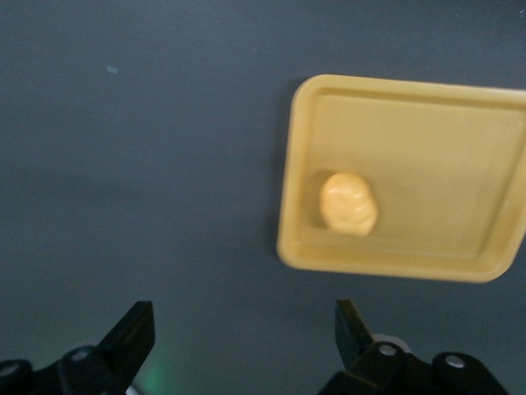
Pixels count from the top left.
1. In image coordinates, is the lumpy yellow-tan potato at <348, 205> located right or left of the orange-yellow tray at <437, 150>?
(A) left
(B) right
A
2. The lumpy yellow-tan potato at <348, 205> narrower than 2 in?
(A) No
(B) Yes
A
